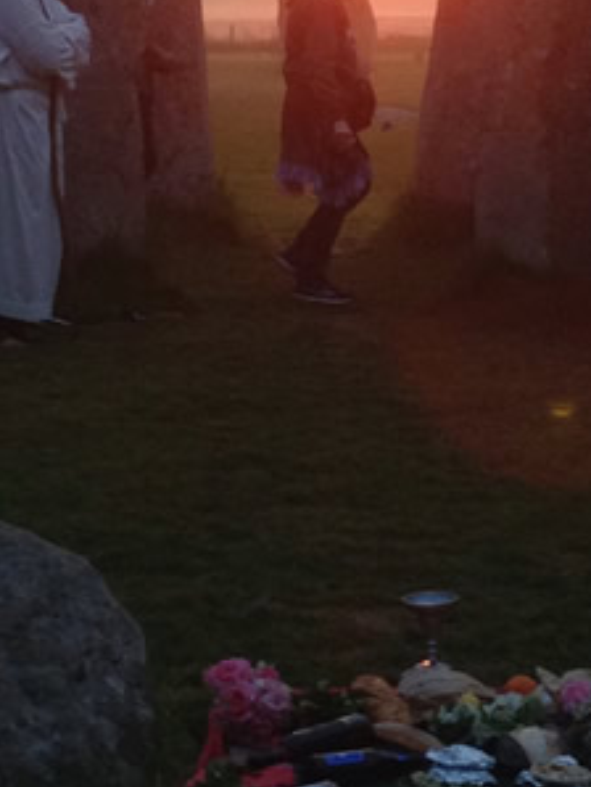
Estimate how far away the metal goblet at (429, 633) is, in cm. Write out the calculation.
Edges: (429, 589), (429, 668)
True span ≈ 19.9 cm
Span in pixels = 668 - 589 = 79 px
Focal length ≈ 2790 px
Depth = focal length * true span / span in pixels = 2790 * 19.9 / 79 = 702.8 cm
